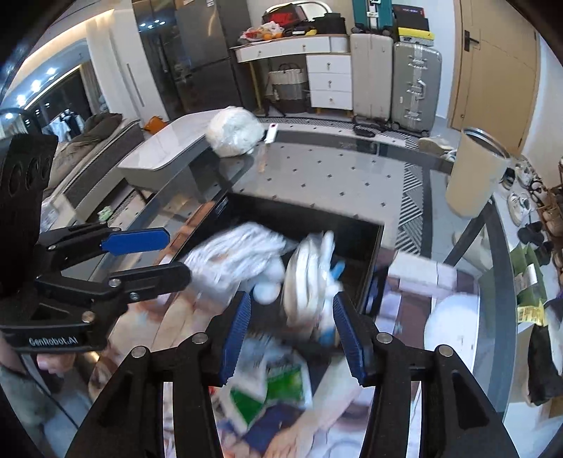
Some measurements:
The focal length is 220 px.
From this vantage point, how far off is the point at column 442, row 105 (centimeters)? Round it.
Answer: Looks like 129 cm.
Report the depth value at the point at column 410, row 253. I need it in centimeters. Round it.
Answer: It's 24 cm away.
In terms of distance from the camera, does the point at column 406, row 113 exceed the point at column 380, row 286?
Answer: Yes.
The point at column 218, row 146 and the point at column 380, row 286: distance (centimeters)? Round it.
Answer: Somewhere around 41 cm.
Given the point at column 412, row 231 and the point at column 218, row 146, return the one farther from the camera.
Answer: The more distant is the point at column 218, row 146.
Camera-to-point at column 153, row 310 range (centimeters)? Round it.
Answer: Roughly 23 cm.
